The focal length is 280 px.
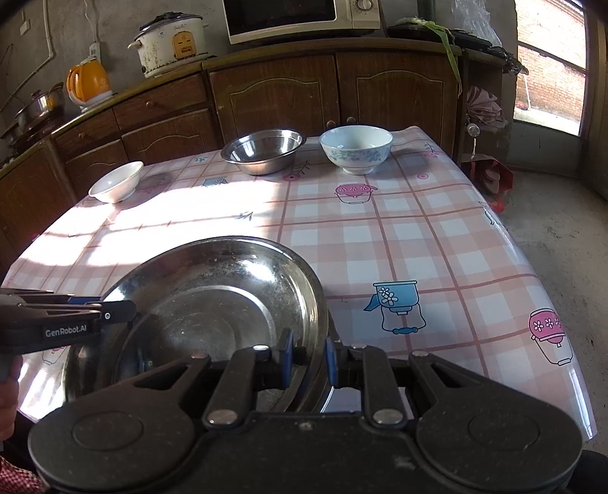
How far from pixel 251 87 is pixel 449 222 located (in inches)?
27.14

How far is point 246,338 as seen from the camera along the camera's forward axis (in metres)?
0.19

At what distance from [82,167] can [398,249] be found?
49.06 inches

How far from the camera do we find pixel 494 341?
21.9cm

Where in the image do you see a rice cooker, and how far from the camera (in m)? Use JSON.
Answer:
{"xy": [171, 41], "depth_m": 0.684}

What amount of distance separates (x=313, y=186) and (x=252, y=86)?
0.49m

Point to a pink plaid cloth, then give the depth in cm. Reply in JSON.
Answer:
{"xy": [418, 236], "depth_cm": 34.3}

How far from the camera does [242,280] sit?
221 millimetres

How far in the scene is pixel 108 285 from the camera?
0.35 metres

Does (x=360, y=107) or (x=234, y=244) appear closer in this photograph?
(x=234, y=244)

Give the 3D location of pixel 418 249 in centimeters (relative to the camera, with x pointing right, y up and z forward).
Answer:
(13.9, 2.2, 32.5)

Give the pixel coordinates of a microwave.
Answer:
(300, 16)

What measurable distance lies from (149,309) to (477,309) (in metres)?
0.31

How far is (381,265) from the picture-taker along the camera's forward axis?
0.32m

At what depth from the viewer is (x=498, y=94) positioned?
932 mm

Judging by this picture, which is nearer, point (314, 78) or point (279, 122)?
point (314, 78)

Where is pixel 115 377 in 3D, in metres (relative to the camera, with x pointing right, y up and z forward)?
(-0.142, -0.083, 0.166)

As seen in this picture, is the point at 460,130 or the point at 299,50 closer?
the point at 299,50

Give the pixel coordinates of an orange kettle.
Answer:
(89, 81)

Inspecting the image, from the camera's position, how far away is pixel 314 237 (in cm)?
36.6

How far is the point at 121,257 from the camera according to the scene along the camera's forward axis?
399 mm

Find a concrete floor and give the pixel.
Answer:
(562, 236)
